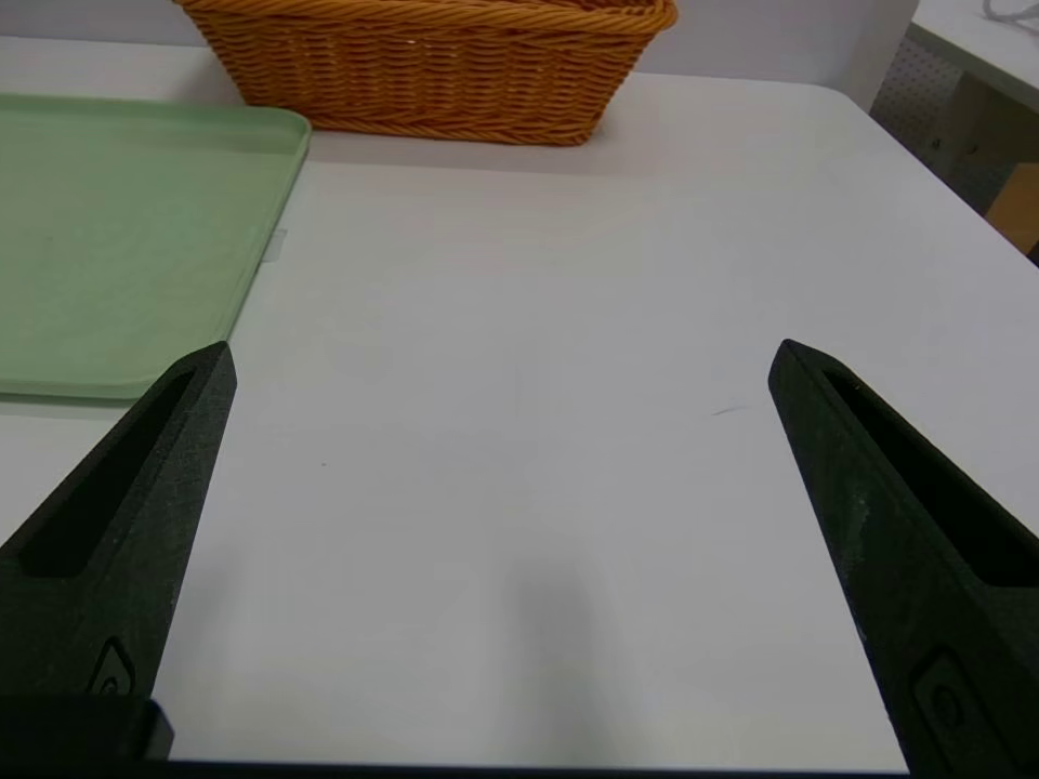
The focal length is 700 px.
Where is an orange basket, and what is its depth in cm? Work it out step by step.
Pixel: (503, 71)
Edge pixels: (228, 73), (628, 73)
Size in pixels = 628 - 228 = 400 px
Physical size ~ 23.9 cm
Depth = focal length * physical size / size in pixels = 700 * 23.9 / 400 = 41.8 cm
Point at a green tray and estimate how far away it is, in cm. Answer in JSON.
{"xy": [3, 241], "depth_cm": 33.7}
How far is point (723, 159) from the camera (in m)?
0.451
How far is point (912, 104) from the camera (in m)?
0.873
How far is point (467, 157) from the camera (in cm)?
43.5
